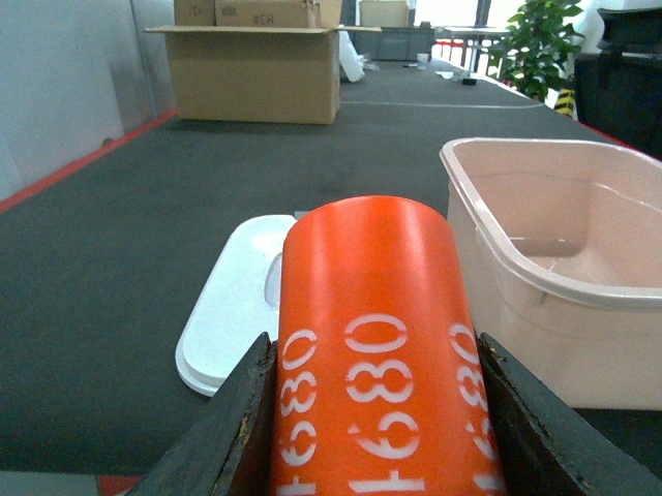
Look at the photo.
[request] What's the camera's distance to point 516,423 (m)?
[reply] 0.074 m
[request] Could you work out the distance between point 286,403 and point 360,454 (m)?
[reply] 0.018 m
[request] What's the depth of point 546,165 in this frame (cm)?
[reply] 52.1 cm
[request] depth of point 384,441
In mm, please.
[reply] 67 mm
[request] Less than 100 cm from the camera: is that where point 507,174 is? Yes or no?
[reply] Yes
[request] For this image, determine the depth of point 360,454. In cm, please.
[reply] 6.7 cm
